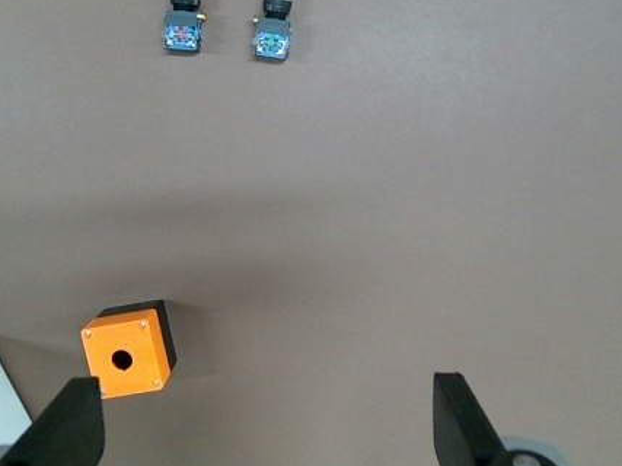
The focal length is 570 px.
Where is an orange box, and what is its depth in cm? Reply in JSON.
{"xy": [127, 350], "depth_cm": 57.5}
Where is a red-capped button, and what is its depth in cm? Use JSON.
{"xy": [184, 13], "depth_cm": 56.8}
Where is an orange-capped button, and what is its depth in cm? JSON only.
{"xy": [274, 21], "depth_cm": 56.9}
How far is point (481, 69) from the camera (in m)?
0.597
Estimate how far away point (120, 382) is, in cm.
58.2
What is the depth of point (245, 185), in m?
0.618
